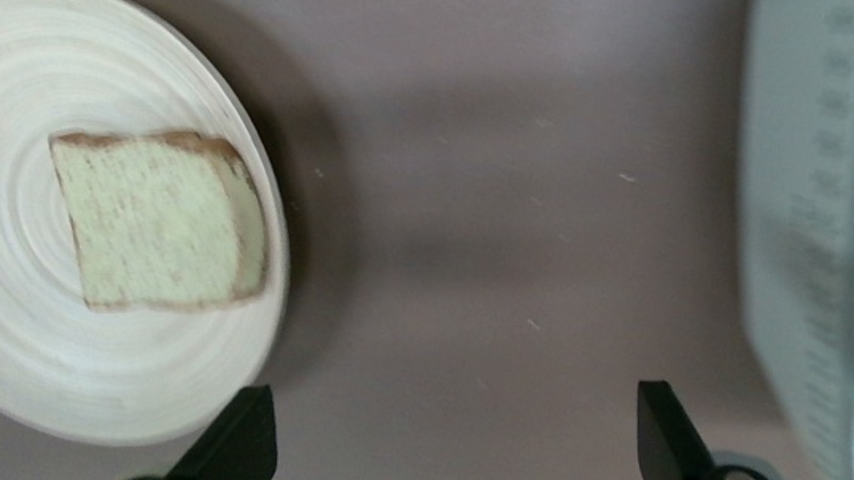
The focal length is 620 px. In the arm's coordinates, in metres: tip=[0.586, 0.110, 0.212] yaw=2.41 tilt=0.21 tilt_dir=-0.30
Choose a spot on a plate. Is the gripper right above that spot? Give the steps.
Plate: pixel (77, 59)
Going straight down, the gripper lands at: (540, 199)
Offset right in the picture ~ -0.280 m
Offset up in the picture ~ 0.086 m
Picture right, in the arm's axes = (cos(yaw), sin(yaw)) = (cos(2.41), sin(2.41)) = (-0.744, 0.668)
Picture up, in the arm's axes = (-sin(yaw), cos(yaw)) = (-0.668, -0.744)
Move = offset right * picture right + offset up * picture up = -0.280 * (-0.744, 0.668) + 0.086 * (-0.668, -0.744) = (0.151, -0.251) m
Goal = tip + move = (0.586, 0.110) + (0.151, -0.251) = (0.737, -0.141) m
Distance to move = sqrt(0.151**2 + (-0.251)**2) = 0.293 m
Lined up (within 0.02 m)? 0.293 >= 0.02, so no
